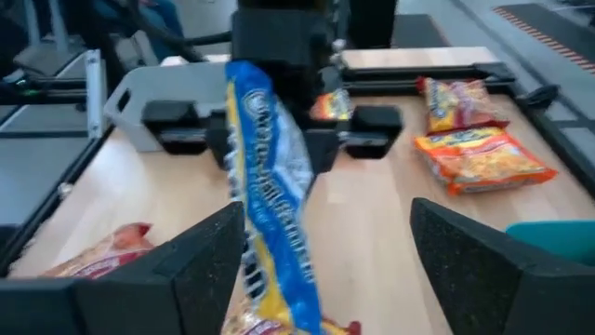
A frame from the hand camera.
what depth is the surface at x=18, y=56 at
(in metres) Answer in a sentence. Looking through the camera, the surface at x=18, y=56 is about 0.586 m away.
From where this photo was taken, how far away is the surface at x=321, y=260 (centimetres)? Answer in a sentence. Measured from the camera, the surface at x=321, y=260 is 33.9 cm away.
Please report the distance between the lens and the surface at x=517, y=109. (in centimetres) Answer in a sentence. The surface at x=517, y=109 lies at roughly 50.1 cm from the camera.
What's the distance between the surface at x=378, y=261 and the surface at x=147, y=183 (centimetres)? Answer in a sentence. The actual distance between the surface at x=378, y=261 and the surface at x=147, y=183 is close to 33.2 cm.
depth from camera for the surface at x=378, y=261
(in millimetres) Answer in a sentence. The surface at x=378, y=261 appears at a camera distance of 335 mm.
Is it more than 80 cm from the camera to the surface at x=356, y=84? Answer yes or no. No
